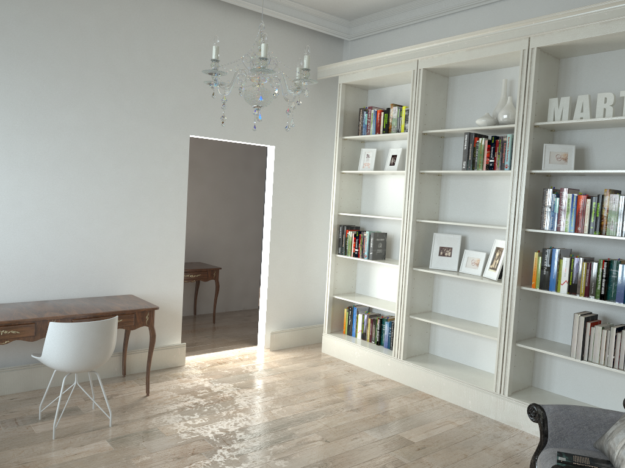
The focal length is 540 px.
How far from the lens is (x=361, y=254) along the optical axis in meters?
5.08

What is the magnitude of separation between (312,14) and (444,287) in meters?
2.89

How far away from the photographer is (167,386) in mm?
4186

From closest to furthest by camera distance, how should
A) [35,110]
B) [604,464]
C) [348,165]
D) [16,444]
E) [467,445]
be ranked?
[604,464] < [16,444] < [467,445] < [35,110] < [348,165]

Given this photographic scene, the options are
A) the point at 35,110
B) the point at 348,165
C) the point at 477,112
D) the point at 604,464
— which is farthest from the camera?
the point at 348,165

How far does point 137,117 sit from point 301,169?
68.5 inches

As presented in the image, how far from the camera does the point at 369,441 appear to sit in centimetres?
343

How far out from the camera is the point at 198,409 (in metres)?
3.78

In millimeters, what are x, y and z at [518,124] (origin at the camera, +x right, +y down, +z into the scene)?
(1439, -769, 3780)

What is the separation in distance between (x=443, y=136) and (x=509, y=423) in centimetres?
233

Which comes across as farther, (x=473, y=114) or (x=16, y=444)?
(x=473, y=114)

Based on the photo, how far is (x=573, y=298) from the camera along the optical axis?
12.6ft

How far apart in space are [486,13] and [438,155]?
3.92 ft

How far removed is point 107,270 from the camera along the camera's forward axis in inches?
170

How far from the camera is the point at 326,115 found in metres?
5.62

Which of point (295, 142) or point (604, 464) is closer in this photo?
point (604, 464)

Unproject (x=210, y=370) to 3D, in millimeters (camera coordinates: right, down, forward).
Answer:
(-872, 1168, 4615)

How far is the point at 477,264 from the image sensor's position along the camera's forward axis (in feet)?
14.1

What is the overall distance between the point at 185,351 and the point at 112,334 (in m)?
1.83

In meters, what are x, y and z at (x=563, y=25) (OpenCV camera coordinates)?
(1.63, -1.35, 3.51)

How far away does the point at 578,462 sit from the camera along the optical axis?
7.72 feet

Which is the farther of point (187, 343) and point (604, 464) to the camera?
point (187, 343)

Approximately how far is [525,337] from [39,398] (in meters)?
3.51
